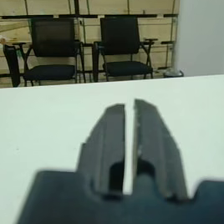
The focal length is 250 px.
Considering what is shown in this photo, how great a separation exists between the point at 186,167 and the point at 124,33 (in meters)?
2.42

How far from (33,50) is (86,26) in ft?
1.96

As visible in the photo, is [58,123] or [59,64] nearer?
[58,123]

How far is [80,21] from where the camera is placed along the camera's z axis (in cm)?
262.1

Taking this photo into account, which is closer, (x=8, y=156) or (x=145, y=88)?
(x=8, y=156)

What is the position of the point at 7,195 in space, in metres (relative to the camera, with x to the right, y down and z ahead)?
(-0.103, 0.083, 0.243)

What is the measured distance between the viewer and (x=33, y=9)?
2719 millimetres

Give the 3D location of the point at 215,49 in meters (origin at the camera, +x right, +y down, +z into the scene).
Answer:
(1.116, -0.672, 2.664)

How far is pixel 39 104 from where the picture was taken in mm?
499

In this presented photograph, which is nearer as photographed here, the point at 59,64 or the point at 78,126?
the point at 78,126

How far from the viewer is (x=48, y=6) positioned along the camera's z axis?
2710mm

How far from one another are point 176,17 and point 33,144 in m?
2.67

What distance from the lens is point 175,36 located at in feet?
8.90

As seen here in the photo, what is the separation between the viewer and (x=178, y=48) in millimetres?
2647

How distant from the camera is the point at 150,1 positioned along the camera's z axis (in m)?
2.61

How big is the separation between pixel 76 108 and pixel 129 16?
7.648 feet

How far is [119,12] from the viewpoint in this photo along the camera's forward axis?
263.4 cm

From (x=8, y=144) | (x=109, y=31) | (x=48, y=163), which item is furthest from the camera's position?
(x=109, y=31)

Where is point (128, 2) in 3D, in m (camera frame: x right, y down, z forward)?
(0.179, -1.115, 2.611)

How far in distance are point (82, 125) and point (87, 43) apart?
7.899 feet

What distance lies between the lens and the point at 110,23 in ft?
8.16

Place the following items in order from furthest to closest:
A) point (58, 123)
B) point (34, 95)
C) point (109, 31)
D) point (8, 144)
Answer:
point (109, 31)
point (34, 95)
point (58, 123)
point (8, 144)

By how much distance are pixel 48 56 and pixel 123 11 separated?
2.988 feet
